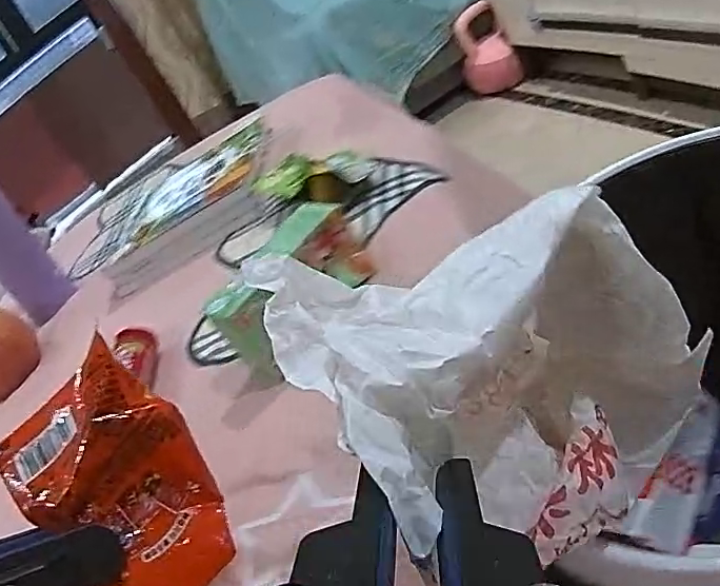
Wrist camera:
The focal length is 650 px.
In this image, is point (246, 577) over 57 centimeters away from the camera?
no

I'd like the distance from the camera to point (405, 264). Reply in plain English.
About 33.7 centimeters.

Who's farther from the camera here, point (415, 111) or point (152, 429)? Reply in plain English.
Point (415, 111) is farther.

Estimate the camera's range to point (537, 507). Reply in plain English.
Close to 12.2 centimeters.

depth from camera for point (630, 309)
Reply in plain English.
Close to 12.3 centimeters.

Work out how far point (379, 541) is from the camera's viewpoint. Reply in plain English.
9.0 centimeters, roughly.

